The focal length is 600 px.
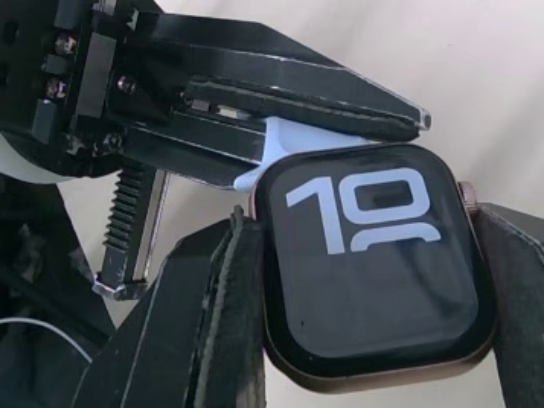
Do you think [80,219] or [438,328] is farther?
[80,219]

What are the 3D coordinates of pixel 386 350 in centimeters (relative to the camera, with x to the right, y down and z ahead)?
(1.6, 2.1, 8.5)

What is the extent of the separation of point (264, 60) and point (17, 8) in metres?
0.066

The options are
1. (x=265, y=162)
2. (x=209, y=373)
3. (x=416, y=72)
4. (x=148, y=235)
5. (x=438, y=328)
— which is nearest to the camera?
(x=209, y=373)

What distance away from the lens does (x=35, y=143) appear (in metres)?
0.158

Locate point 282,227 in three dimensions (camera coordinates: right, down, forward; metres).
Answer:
(0.002, 0.004, 0.099)

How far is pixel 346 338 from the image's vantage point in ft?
0.284

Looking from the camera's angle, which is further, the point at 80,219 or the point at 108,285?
the point at 80,219

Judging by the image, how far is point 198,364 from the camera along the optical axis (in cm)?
6.3

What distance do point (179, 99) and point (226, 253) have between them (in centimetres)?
7.1

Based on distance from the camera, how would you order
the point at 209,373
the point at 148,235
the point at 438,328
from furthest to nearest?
the point at 148,235 → the point at 438,328 → the point at 209,373

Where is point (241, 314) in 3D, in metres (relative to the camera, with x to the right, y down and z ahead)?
(-0.004, 0.013, 0.071)

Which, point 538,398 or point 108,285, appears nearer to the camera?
point 538,398

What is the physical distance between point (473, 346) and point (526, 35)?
0.154 m

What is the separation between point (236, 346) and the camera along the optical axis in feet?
0.218

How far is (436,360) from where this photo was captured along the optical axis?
84 millimetres

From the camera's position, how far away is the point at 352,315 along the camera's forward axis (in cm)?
8.8

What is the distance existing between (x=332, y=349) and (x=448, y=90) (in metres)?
0.152

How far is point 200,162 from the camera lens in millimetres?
142

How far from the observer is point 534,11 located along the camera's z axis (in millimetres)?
203

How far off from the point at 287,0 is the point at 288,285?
0.240 metres

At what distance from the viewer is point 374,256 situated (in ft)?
0.306

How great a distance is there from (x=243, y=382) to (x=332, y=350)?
26mm
